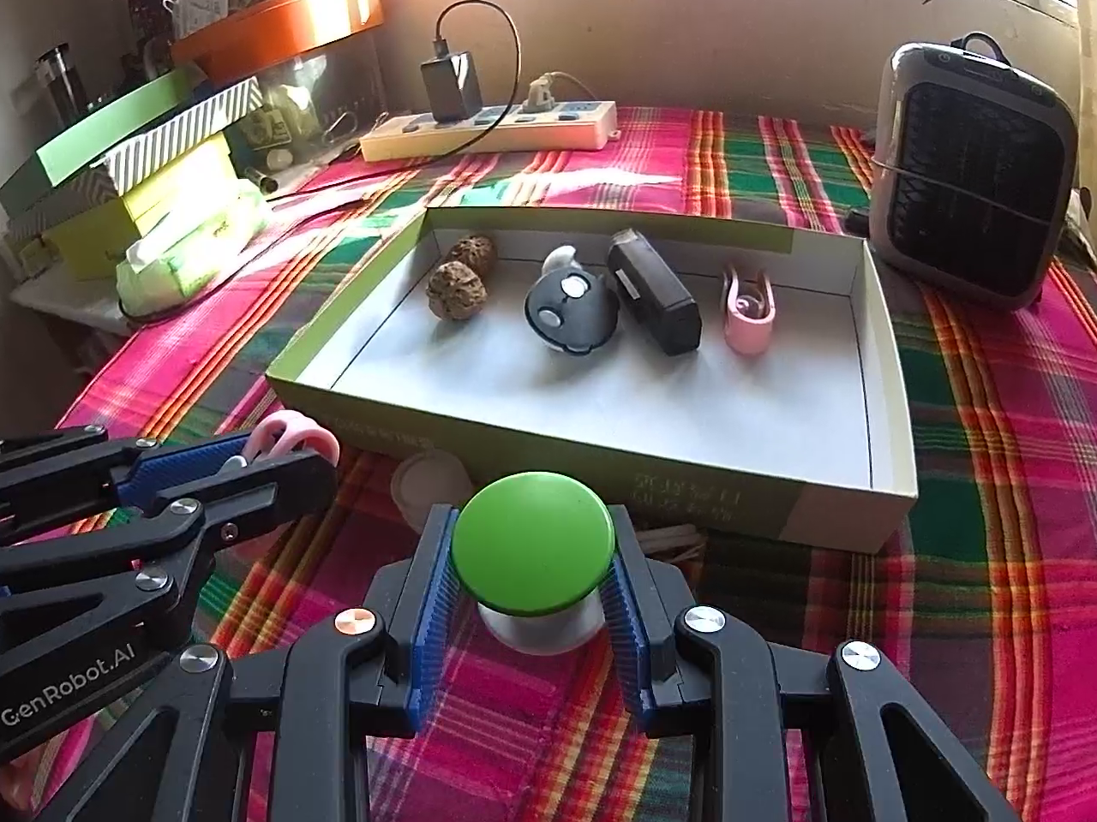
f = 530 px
Does moving the pink clamp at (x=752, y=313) rightward, as the camera sees it, eat into the gap between it and the green-capped knob? Format: JSON
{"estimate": "no"}
If the camera fired its flash, would the green-capped knob catch more of that light than the pink clamp? Format: JSON
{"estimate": "yes"}
Suppose a leash fixed at the camera lets a toy go as far as the pink clamp at most. Could the toy get to the green-capped knob? Format: JSON
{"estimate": "yes"}
Which side of the green-capped knob is the inner side, facing the pink clamp, in the image, right or left? Format: JSON
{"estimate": "right"}
